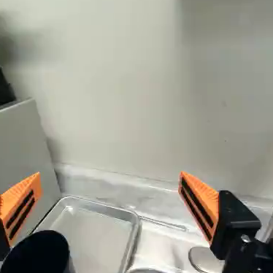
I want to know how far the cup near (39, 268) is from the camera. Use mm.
The depth of the cup near (39, 268) is 250 mm.

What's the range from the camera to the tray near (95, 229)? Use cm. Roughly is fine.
The z-distance from the camera to the tray near (95, 229) is 43 cm.

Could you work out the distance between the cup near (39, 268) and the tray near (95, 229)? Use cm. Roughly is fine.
The real-world distance between the cup near (39, 268) and the tray near (95, 229) is approximately 19 cm.

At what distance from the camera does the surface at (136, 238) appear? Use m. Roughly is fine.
The surface at (136, 238) lies at roughly 0.42 m from the camera.

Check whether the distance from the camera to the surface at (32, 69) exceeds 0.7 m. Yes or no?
No

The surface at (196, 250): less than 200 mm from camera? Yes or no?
No

